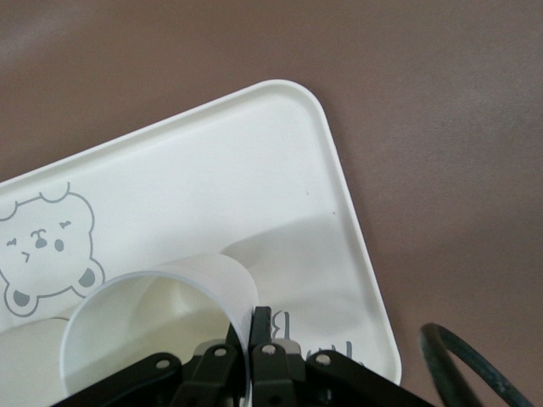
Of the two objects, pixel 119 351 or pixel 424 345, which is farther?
pixel 119 351

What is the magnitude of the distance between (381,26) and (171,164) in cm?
16.8

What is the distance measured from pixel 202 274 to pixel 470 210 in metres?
0.17

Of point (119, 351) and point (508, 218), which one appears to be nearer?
point (119, 351)

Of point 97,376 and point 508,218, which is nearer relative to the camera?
point 97,376

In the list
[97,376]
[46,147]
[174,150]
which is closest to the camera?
[97,376]

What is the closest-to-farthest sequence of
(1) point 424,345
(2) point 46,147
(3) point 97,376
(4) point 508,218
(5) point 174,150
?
(1) point 424,345 → (3) point 97,376 → (4) point 508,218 → (5) point 174,150 → (2) point 46,147

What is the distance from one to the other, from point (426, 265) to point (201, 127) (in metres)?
0.17

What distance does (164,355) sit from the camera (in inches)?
4.43

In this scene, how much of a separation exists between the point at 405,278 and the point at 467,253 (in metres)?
0.04

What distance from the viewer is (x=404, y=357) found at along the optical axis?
210mm

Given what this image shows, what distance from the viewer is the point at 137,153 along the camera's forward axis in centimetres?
23.9

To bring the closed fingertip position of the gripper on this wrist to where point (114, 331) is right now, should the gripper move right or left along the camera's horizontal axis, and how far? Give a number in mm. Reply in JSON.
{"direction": "left", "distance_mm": 65}

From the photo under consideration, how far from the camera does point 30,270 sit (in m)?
0.26

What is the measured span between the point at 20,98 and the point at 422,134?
0.30 meters

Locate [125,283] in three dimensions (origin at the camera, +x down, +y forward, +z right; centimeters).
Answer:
(3.7, 15.2, -6.9)

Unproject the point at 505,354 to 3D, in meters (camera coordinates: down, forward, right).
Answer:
(0.092, 0.200, 0.142)

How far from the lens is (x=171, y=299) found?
200 millimetres

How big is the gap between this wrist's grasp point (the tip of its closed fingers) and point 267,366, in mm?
58

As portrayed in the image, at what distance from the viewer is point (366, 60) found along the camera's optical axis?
21.2 cm

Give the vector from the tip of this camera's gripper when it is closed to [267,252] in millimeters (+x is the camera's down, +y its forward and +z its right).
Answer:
(-28, 59, 7)

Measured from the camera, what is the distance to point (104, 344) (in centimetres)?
14.8

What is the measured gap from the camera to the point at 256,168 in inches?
8.77

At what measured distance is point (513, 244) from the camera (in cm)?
19.8

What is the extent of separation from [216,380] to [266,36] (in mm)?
209

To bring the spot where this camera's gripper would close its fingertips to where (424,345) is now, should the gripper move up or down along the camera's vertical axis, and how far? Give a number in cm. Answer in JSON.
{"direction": "up", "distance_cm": 1.9}

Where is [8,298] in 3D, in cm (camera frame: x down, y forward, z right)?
(7.6, 26.2, -21.3)
